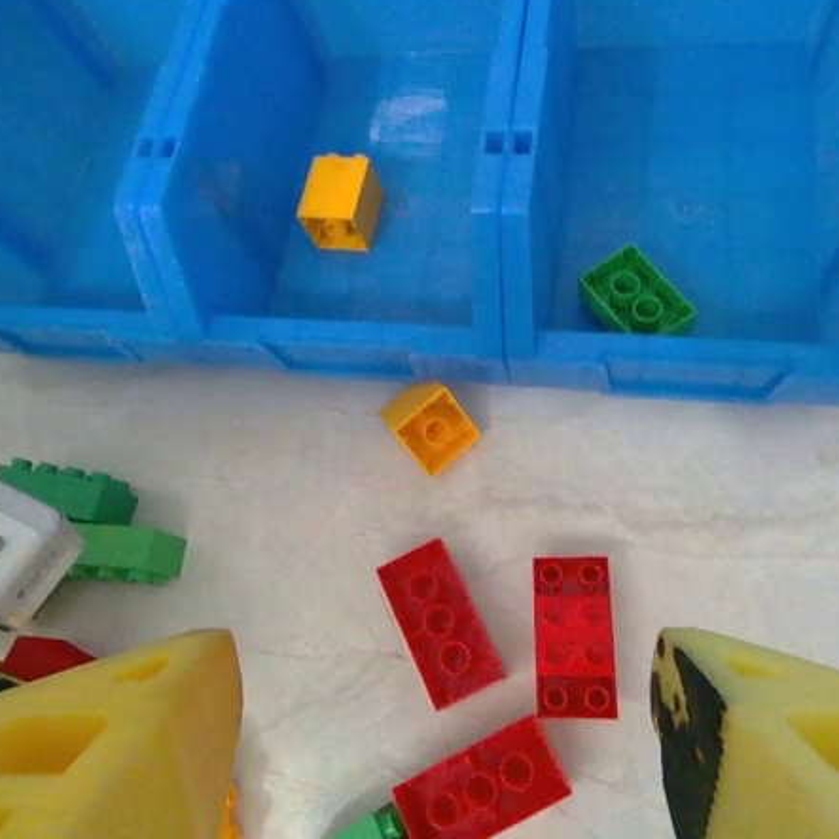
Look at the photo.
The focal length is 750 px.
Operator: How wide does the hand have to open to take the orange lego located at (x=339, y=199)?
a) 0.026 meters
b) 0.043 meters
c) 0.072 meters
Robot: b
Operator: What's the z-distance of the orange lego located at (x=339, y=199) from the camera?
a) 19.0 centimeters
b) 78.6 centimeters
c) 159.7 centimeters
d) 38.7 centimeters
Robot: d
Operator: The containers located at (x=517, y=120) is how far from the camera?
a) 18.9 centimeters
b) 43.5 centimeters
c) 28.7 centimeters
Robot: c
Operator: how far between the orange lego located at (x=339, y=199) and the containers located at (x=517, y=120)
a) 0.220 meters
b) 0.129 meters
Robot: b
